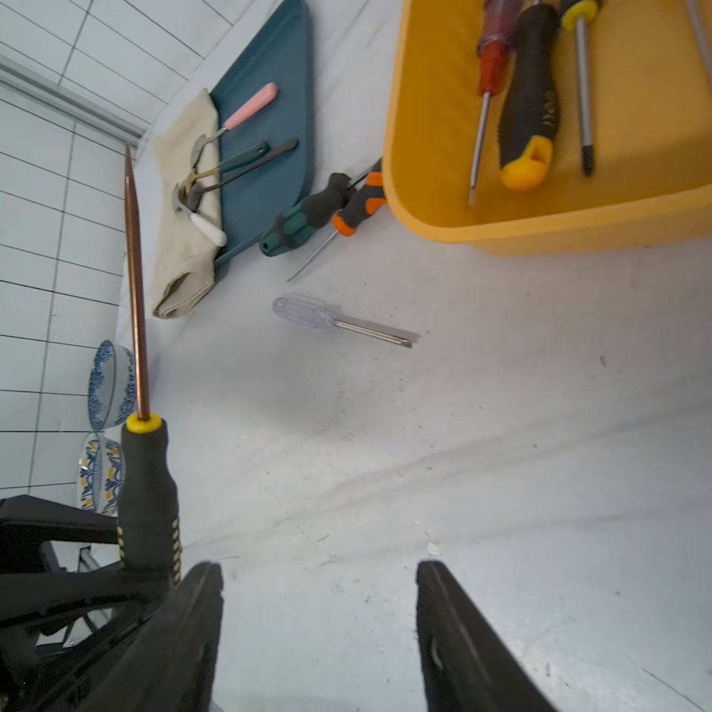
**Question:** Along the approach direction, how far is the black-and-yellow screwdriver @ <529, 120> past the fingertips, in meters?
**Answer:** Approx. 0.155 meters.

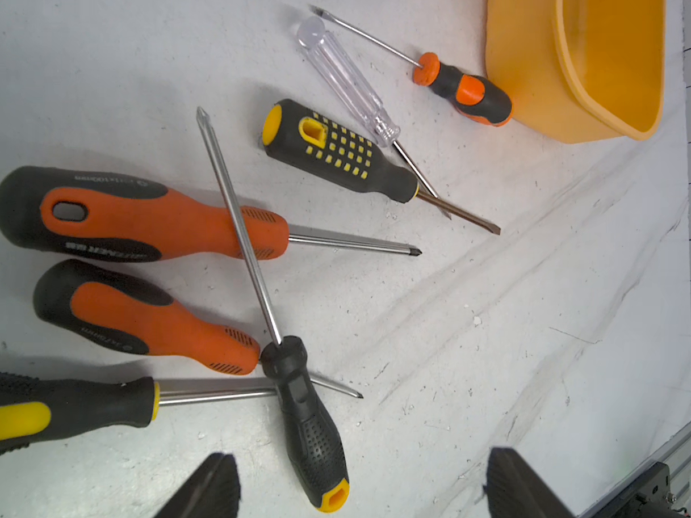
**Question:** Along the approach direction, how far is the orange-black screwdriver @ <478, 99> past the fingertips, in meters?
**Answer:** Approx. 0.204 meters.

